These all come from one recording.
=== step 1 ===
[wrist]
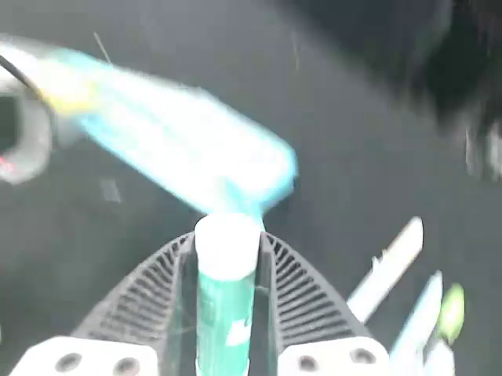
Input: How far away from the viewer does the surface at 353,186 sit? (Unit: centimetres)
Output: ~37.4cm
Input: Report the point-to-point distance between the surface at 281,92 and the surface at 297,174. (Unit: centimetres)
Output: ~10.8cm
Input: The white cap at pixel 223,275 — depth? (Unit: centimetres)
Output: ~11.7cm
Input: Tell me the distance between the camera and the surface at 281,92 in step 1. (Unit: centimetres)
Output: ~41.4cm
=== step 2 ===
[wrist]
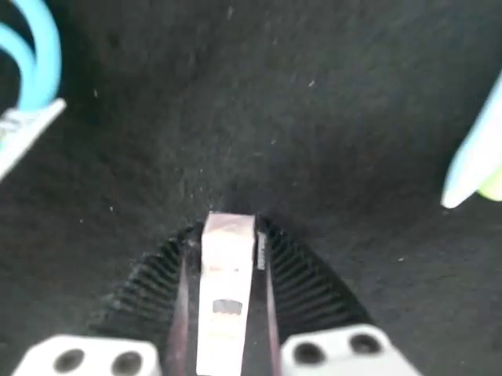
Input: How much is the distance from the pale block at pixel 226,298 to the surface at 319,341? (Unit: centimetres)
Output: ~5.7cm
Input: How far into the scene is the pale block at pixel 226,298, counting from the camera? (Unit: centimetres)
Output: ~12.9cm
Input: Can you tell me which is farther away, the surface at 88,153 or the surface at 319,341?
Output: the surface at 88,153
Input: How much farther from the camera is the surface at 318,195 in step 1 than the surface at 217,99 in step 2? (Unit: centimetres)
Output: 24.2cm
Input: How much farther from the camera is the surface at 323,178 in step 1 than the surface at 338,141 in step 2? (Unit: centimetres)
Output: 24.8cm
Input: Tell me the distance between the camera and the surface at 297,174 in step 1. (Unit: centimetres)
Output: ~36.7cm
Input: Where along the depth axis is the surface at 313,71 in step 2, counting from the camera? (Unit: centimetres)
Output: ~11.2cm
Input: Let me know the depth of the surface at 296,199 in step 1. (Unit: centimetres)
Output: ~35.4cm
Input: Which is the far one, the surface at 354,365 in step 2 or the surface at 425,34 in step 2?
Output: the surface at 425,34 in step 2
